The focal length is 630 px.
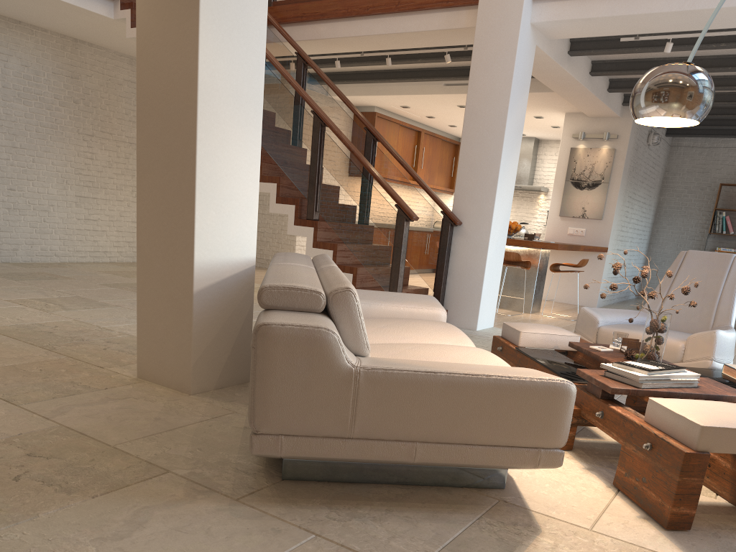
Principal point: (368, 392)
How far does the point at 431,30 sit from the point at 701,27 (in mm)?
2464

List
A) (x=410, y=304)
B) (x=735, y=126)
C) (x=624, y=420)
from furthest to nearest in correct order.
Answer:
(x=735, y=126) > (x=410, y=304) > (x=624, y=420)

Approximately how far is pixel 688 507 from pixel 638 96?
1.64 meters

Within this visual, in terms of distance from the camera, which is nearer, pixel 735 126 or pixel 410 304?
pixel 410 304

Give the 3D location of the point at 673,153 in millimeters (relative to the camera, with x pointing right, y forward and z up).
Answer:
(5690, 11685, 4464)

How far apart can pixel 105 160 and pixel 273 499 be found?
827 centimetres

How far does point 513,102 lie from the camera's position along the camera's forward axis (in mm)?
5867

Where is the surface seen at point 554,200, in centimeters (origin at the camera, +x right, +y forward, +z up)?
(291, 978, 299)

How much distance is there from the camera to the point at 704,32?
2439 millimetres

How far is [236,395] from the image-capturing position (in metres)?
3.39

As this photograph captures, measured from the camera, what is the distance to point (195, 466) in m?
2.44

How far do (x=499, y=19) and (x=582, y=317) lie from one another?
10.2 feet

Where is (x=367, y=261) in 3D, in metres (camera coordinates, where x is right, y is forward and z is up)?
(0.00, 5.83, 1.22)

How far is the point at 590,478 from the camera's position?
2718 millimetres

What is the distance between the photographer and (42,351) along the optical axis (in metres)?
3.91

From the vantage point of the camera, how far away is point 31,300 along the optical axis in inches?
219

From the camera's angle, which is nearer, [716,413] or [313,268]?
[716,413]

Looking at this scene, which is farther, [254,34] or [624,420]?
[254,34]

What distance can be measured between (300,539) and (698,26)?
5886mm

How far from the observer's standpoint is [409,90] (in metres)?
9.33

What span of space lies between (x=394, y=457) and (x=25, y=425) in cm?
164

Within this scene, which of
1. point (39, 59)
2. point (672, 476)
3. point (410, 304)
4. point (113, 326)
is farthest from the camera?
point (39, 59)

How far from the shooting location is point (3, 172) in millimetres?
7760
